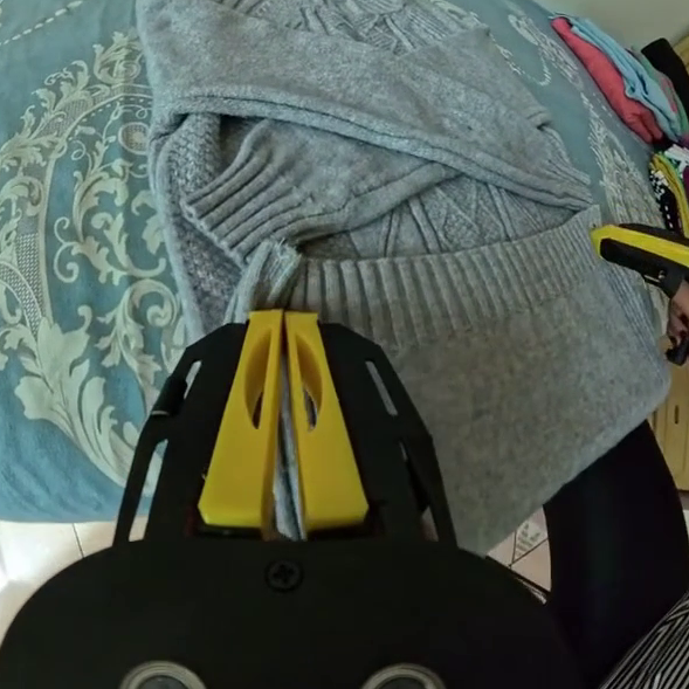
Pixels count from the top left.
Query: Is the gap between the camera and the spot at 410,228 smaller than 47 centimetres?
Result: Yes.
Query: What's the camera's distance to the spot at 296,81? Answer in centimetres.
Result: Approx. 21.5 centimetres.
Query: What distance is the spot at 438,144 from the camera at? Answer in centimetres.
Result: Approx. 24.2 centimetres.
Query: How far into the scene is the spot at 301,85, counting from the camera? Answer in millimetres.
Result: Approx. 215 millimetres.
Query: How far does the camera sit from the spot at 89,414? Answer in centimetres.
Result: Approx. 16.0 centimetres.
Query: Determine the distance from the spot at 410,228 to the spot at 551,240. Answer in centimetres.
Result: Approx. 18.5 centimetres.
